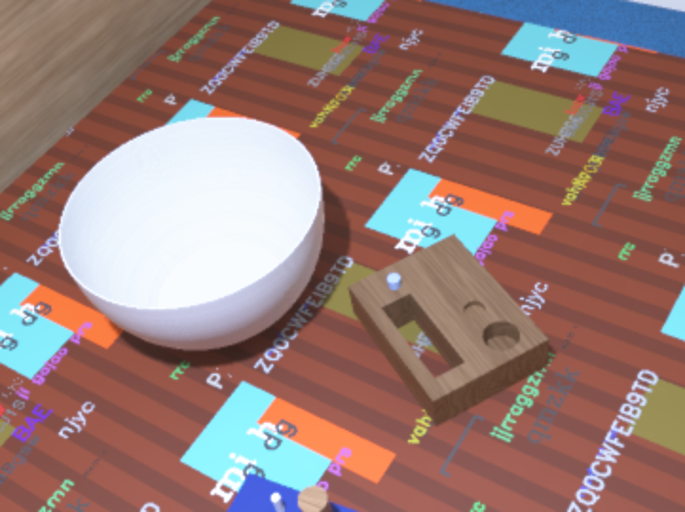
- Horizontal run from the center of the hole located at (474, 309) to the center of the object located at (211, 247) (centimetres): 21.5
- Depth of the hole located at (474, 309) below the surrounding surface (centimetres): 0.6
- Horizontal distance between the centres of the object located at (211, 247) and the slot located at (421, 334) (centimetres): 18.5
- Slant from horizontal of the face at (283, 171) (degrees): 75
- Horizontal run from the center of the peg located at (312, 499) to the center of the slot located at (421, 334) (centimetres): 15.6
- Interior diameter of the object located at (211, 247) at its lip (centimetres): 19.8
